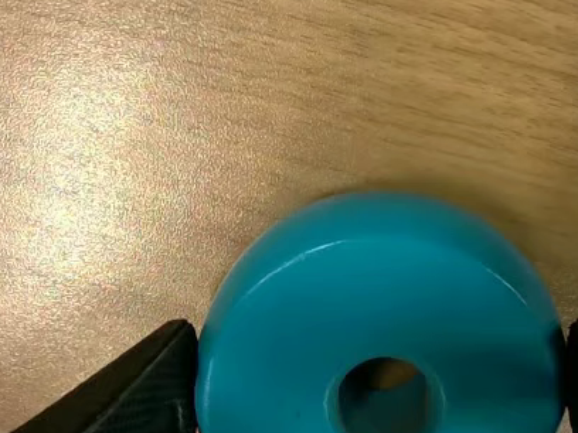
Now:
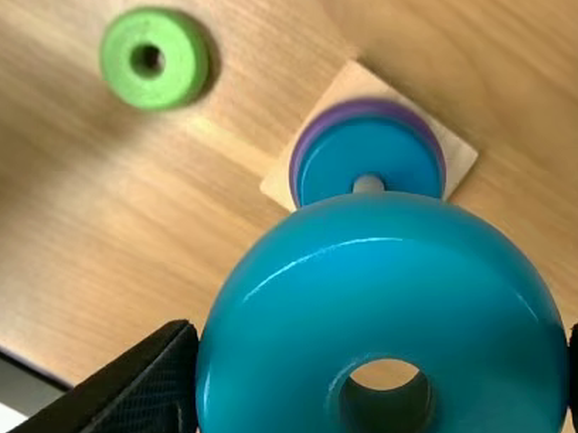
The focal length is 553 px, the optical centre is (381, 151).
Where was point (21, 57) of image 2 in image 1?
out of view
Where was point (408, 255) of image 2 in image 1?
moved
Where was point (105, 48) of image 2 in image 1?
out of view
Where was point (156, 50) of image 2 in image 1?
out of view
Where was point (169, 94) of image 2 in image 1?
out of view
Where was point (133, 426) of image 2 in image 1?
on the gripper
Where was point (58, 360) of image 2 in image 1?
out of view
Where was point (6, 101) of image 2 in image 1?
out of view
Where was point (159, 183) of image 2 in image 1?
out of view
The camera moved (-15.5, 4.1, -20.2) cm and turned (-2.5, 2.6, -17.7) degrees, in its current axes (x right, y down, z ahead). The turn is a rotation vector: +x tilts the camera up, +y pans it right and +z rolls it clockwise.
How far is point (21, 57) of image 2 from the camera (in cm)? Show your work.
In image 1: out of view, so can't triangulate
Depth ~ 29.0 cm
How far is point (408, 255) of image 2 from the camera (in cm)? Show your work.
In image 1: it moved, so can't triangulate
Depth ~ 8.0 cm
